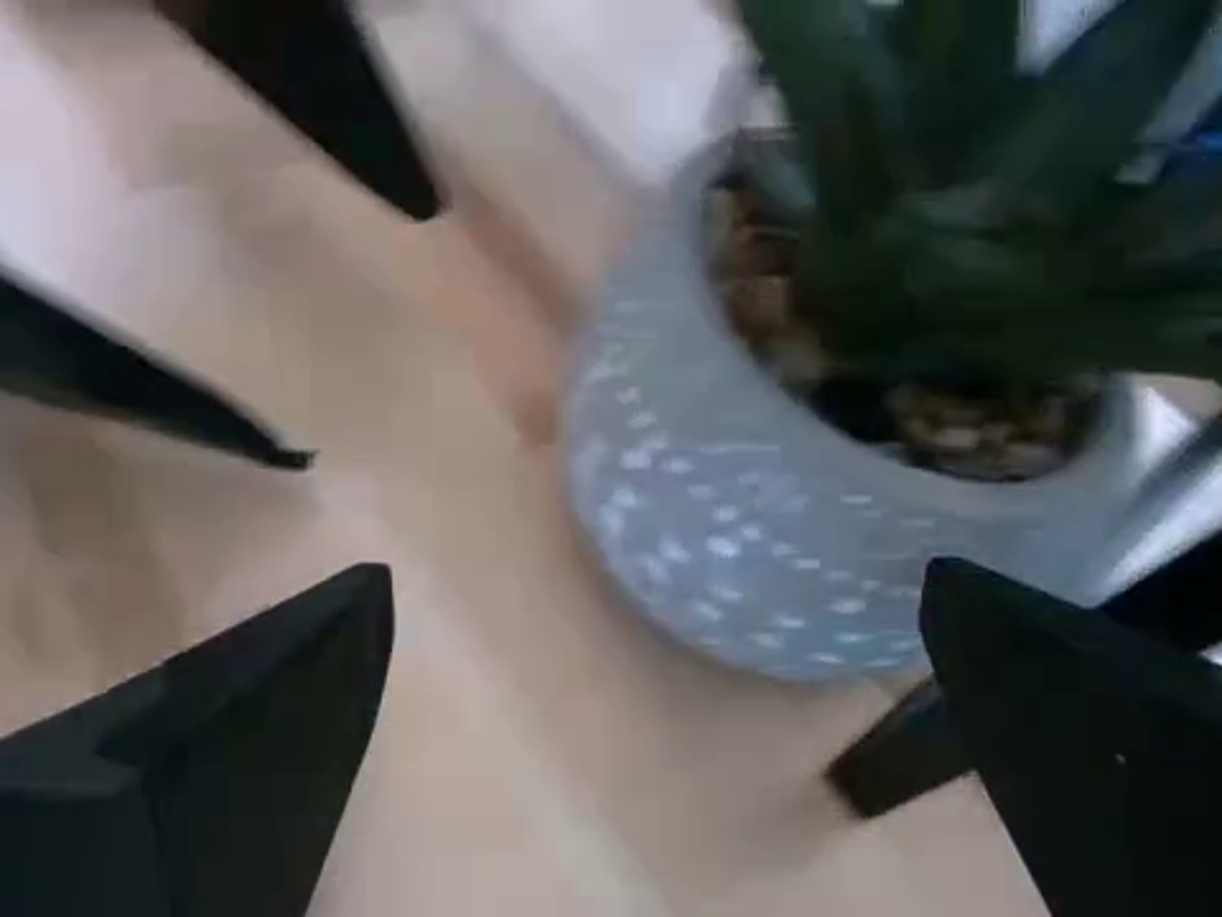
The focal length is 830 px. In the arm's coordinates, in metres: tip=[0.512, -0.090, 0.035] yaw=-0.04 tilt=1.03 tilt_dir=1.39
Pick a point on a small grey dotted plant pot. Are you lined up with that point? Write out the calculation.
Small grey dotted plant pot: pixel (767, 531)
Going straight down, the gripper lands at: (590, 724)
Gap right in the picture: about 0.016 m
Gap up in the picture: about 0.013 m
Picture right, in the arm's axes = (cos(yaw), sin(yaw)) = (cos(-0.04), sin(-0.04)) = (0.999, -0.040)
Picture up, in the arm's axes = (-sin(yaw), cos(yaw)) = (0.040, 0.999)
Move = gap right * picture right + gap up * picture up = 0.016 * (0.999, -0.040) + 0.013 * (0.040, 0.999) = (0.017, 0.012) m
Target = tip + move = (0.512, -0.090) + (0.017, 0.012) = (0.529, -0.078) m
Length of the move = sqrt(0.017^2 + 0.012^2) = 0.021 m
Lined up (within 0.02 m)? 0.021 >= 0.02, so no
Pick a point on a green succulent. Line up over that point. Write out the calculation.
Green succulent: pixel (999, 263)
Going straight down, the gripper lands at: (590, 724)
Gap right in the picture: about 0.037 m
Gap up in the picture: about 0.036 m
Picture right, in the arm's axes = (cos(yaw), sin(yaw)) = (cos(-0.04), sin(-0.04)) = (0.999, -0.040)
Picture up, in the arm's axes = (-sin(yaw), cos(yaw)) = (0.040, 0.999)
Move = gap right * picture right + gap up * picture up = 0.037 * (0.999, -0.040) + 0.036 * (0.040, 0.999) = (0.038, 0.034) m
Target = tip + move = (0.512, -0.090) + (0.038, 0.034) = (0.550, -0.056) m
Length of the move = sqrt(0.038^2 + 0.034^2) = 0.051 m
Already lined up (within 0.02 m)? 0.051 >= 0.02, so no
